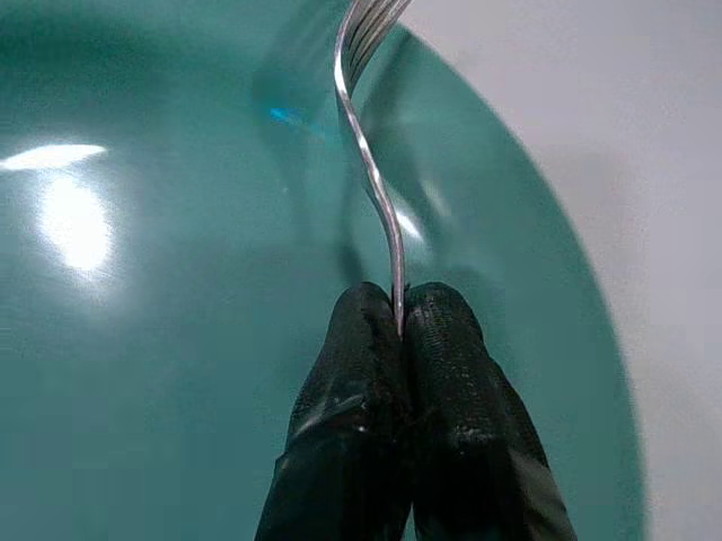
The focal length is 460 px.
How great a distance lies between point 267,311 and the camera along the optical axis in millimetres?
106

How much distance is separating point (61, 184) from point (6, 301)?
28mm

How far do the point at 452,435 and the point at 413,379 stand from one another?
1.8cm

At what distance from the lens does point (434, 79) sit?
11.2 cm

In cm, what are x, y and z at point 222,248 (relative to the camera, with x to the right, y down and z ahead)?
(-3.3, -0.5, 10.7)

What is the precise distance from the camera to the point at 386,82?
0.358ft

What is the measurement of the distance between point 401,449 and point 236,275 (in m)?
0.060

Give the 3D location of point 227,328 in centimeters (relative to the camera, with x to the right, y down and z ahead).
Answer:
(-3.1, 1.4, 10.3)

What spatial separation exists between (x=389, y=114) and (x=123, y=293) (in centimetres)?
7.7

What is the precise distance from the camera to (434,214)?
119 millimetres

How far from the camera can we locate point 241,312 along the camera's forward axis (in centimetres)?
10.4

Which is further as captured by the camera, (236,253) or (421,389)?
(236,253)

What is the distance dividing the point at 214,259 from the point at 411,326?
51 mm

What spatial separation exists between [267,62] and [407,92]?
0.034 m

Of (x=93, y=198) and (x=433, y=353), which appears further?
(x=93, y=198)

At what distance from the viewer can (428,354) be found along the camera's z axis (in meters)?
0.073

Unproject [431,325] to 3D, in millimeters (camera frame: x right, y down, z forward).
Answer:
(12, 9, 77)

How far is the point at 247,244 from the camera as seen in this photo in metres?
0.109

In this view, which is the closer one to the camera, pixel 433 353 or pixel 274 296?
pixel 433 353

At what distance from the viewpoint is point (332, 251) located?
11.5 cm

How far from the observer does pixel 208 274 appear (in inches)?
4.12
